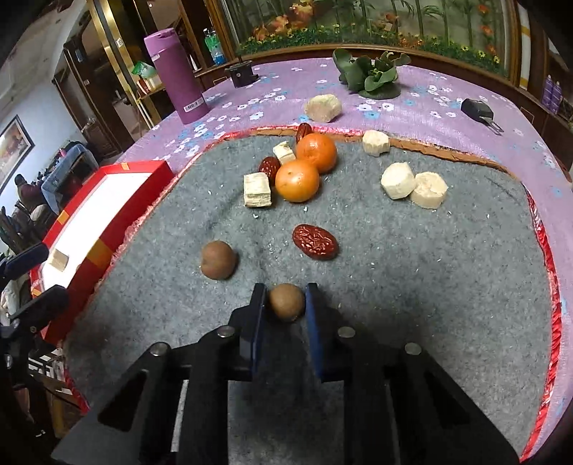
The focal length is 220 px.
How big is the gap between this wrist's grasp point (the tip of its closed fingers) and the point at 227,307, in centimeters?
3.9

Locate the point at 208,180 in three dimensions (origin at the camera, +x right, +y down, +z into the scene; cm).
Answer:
(-7.9, -5.8, 21.7)

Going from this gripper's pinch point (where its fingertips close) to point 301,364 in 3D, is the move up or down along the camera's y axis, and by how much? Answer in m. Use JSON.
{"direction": "down", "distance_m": 0.033}

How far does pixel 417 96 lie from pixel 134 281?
1.563ft

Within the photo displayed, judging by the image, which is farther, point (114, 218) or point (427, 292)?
point (114, 218)

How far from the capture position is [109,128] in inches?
95.05

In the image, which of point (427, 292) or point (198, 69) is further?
point (198, 69)

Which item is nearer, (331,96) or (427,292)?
(427,292)

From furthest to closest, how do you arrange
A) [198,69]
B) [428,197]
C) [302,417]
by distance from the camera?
1. [198,69]
2. [428,197]
3. [302,417]

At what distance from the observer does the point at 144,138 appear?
40.2 centimetres

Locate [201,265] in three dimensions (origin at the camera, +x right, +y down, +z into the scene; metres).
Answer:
(-0.055, 0.020, 0.139)

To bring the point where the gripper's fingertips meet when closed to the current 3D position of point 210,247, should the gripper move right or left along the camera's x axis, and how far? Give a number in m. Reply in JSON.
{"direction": "left", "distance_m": 0.049}

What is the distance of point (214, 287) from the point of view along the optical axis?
14.4 centimetres

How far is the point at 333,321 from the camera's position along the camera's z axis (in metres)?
0.088

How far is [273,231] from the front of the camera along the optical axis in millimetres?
162

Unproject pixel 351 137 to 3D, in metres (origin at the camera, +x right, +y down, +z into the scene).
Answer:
(0.070, -0.103, 0.206)

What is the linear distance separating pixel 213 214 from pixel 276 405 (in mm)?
155

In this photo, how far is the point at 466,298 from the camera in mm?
100

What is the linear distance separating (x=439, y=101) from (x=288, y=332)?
424mm

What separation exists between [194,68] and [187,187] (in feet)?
5.895

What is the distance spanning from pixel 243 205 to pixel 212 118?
0.916ft

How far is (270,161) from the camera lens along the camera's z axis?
0.619ft

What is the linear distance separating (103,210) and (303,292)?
0.325 meters

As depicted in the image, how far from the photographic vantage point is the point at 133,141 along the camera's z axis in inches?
114.76

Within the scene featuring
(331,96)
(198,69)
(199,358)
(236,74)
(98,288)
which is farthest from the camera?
(198,69)

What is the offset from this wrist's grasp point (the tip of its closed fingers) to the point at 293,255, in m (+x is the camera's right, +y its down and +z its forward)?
(0.006, -0.023, 0.018)

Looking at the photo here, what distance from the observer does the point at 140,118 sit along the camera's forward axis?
1.678 metres
